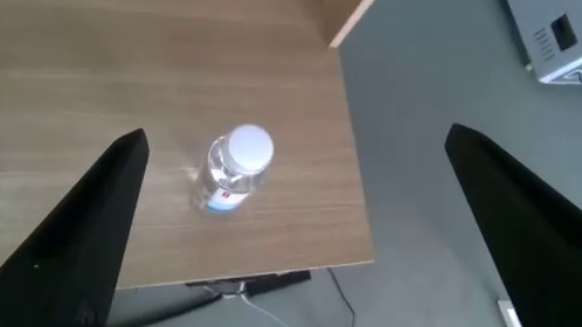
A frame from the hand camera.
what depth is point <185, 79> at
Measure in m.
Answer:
0.510 meters
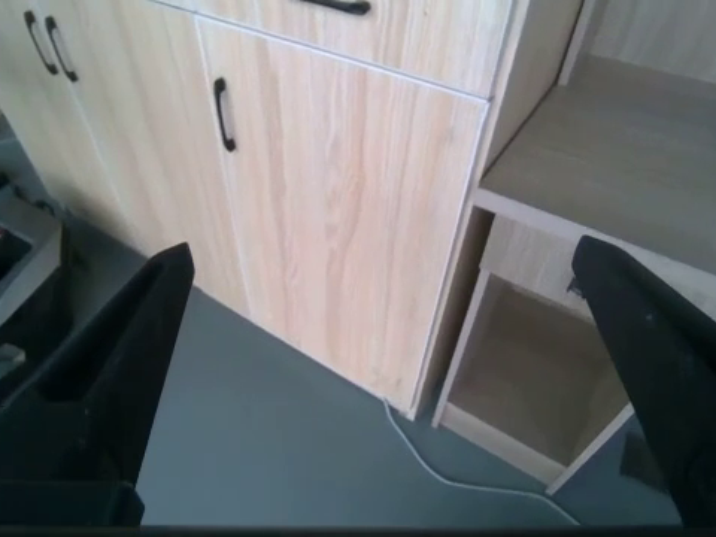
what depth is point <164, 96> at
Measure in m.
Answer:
0.794 meters
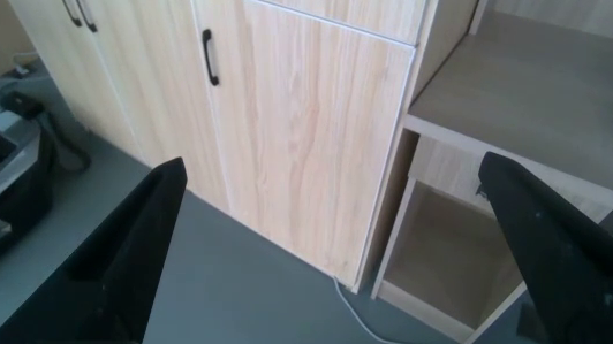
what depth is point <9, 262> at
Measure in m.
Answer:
1.137 meters
